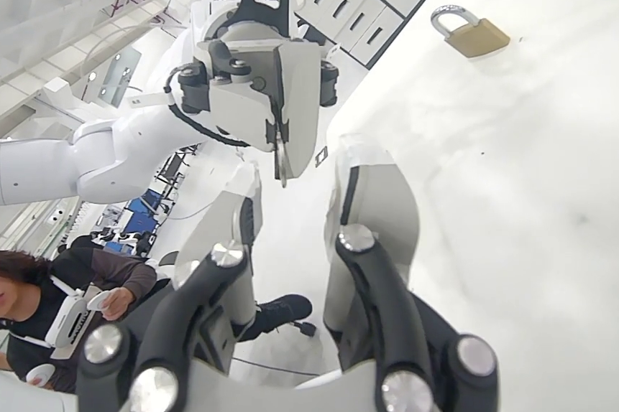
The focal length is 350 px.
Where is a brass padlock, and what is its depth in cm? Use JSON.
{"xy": [478, 37], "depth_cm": 29.9}
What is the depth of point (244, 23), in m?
0.233
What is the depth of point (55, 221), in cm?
506.6
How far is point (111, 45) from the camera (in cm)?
587.4
